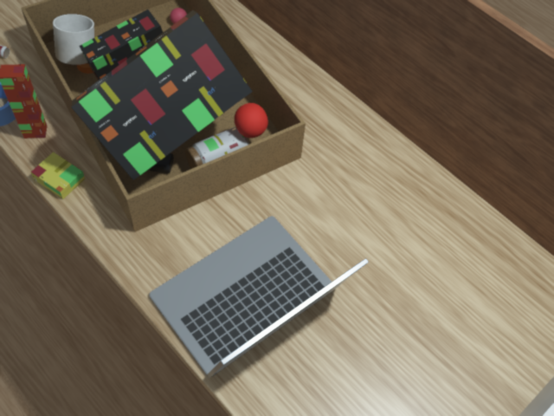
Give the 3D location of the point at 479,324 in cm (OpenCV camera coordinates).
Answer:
(39.4, 22.6, 131.8)

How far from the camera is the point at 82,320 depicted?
211.2 centimetres

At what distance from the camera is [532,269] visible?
139.0 cm

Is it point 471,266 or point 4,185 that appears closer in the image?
point 471,266

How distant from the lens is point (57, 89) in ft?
5.204

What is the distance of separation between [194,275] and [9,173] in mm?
1342

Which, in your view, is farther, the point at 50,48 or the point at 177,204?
the point at 50,48

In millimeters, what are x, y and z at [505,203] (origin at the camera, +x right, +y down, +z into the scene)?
(481, -10, 1432)

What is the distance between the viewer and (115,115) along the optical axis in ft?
4.228

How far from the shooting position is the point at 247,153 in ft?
4.548

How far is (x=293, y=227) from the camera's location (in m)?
1.416

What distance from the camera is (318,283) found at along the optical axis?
1.334 m

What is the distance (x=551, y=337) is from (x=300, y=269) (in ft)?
1.646

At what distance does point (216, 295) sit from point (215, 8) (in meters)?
0.694

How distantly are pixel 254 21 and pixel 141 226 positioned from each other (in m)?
0.666

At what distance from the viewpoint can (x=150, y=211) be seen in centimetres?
136.1

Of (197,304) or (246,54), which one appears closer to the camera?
(197,304)
